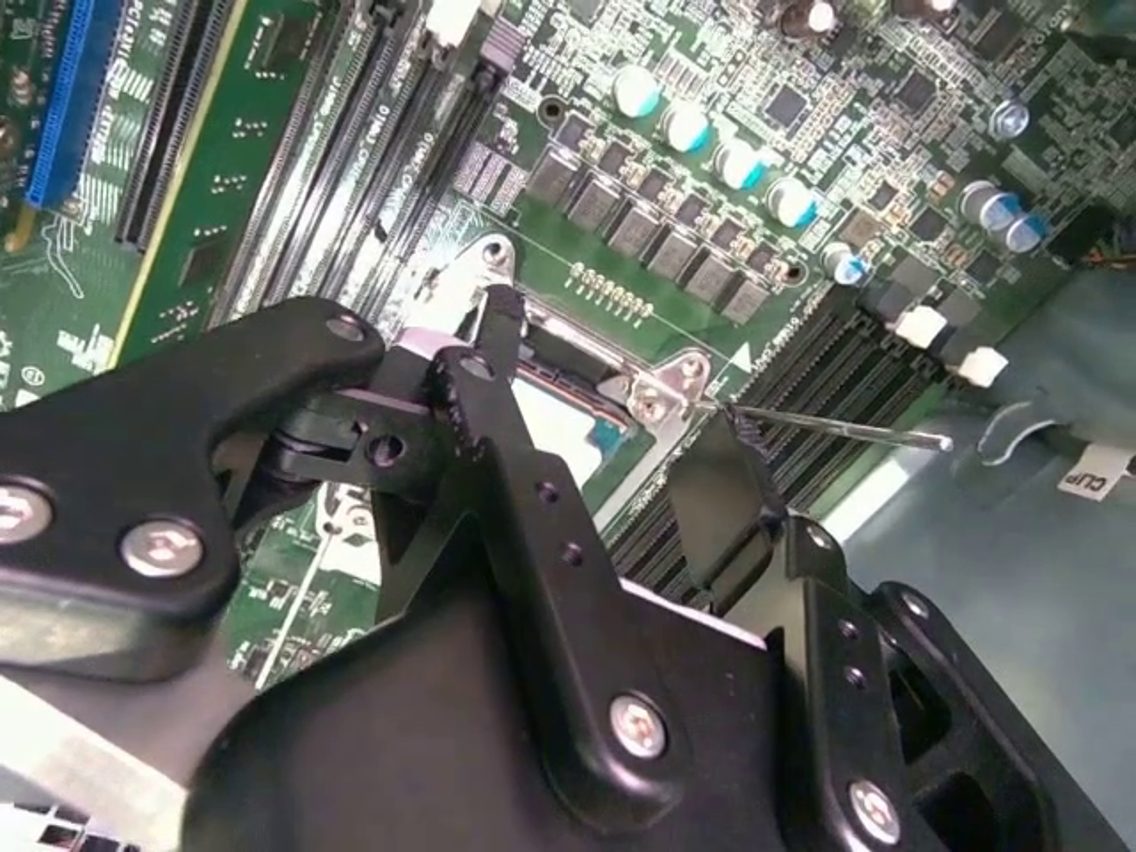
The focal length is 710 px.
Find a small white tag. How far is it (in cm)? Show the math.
Location: (1103, 465)
Edges: (1080, 494), (1115, 447)
Size in the image = sqrt((1115 - 1080)^2 + (494 - 447)^2) = 59 px
Actual size ≈ 1.1 cm
Depth = focal length * actual size / size in the image = 710 * 1.1 / 59 = 13.2 cm
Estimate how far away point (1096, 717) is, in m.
0.125
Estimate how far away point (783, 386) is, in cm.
17.7
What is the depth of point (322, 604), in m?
0.218
